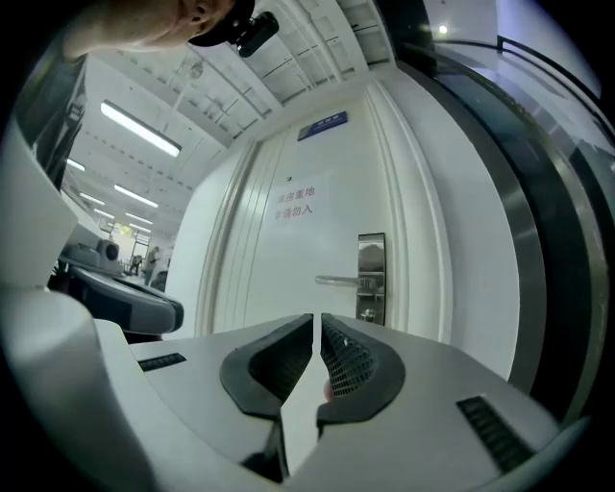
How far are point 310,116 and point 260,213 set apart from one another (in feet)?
2.33

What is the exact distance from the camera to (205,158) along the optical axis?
1.69m

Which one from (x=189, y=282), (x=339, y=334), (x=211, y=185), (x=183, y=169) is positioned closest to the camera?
(x=339, y=334)

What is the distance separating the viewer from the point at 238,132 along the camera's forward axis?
54.22 inches

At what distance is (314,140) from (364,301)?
28.30 inches

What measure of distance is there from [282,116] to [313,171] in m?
0.84

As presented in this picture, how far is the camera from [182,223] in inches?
57.63

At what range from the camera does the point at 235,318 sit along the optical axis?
1.726 feet

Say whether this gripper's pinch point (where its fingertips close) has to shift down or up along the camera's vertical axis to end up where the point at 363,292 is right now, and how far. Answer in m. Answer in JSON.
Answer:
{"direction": "down", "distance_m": 0.062}

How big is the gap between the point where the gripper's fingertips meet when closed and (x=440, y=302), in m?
0.27

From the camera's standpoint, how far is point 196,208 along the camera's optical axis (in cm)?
122.8

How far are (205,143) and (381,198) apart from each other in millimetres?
2286

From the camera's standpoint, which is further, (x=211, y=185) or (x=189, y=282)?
(x=211, y=185)

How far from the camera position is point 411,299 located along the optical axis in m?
0.25

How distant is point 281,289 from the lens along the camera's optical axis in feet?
1.50

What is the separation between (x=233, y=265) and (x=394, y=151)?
76.6cm

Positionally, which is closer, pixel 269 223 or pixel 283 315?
pixel 283 315

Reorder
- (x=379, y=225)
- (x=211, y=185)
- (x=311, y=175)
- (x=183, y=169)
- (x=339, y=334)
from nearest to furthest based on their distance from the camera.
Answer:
(x=339, y=334) < (x=379, y=225) < (x=311, y=175) < (x=211, y=185) < (x=183, y=169)

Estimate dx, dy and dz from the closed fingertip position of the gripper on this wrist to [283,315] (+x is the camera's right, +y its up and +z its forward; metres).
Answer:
(-0.076, -0.169, 0.317)

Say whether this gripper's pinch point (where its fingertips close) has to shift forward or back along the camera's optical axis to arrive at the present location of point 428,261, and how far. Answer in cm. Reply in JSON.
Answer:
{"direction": "forward", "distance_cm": 13.7}

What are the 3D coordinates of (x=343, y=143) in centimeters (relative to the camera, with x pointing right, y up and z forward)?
(13.6, 41.9, 52.2)

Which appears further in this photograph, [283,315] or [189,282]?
[189,282]

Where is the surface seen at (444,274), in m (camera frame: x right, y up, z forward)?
(0.254, -0.056, 0.215)

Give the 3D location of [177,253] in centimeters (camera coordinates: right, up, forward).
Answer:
(-140.3, -8.9, 121.0)

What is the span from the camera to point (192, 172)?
1.95 m

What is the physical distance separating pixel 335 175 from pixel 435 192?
327 mm

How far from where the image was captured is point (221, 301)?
0.61 meters
